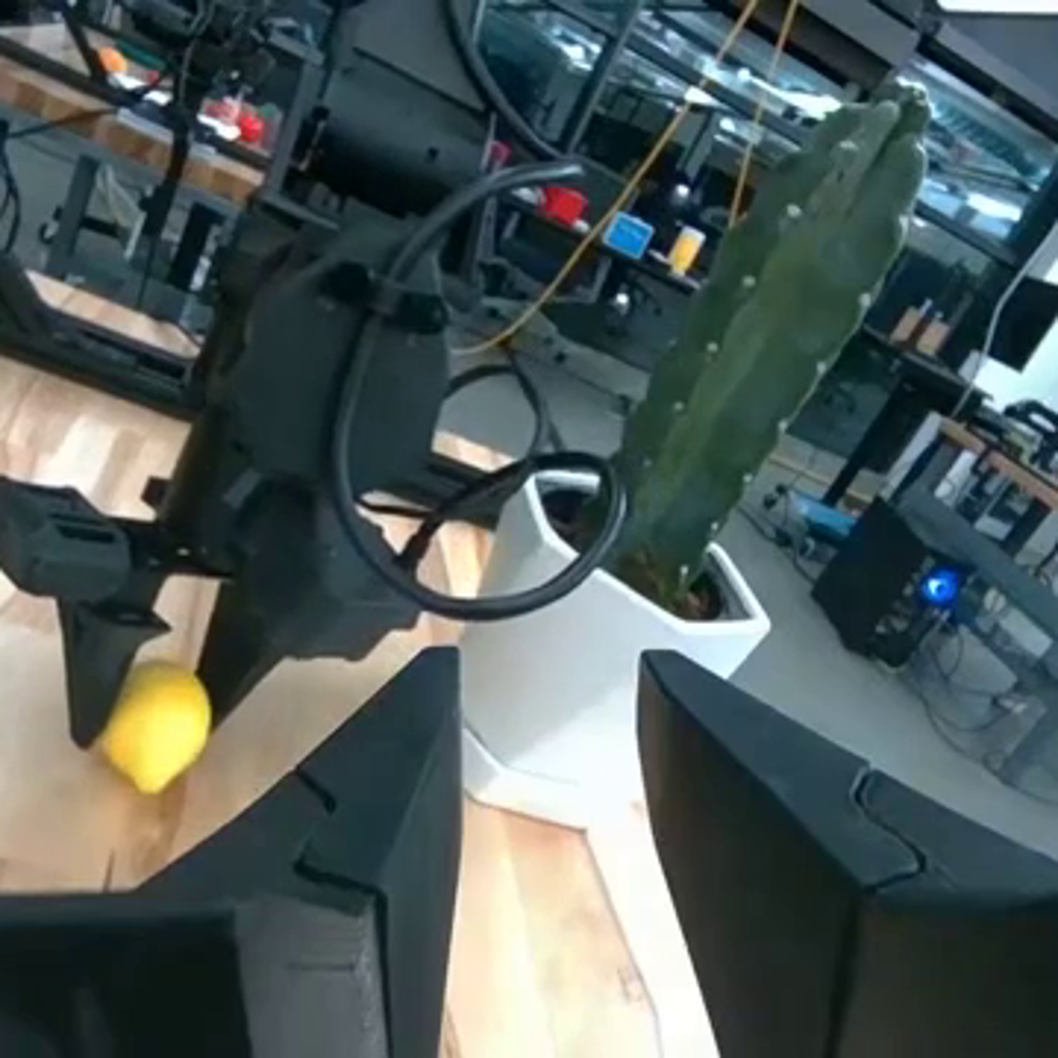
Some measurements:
width of the yellow lemon at (151, 739)?
Around 35 mm across.

Of the white pot and the yellow lemon at (151, 739), which has the smaller depth?
Going with the yellow lemon.

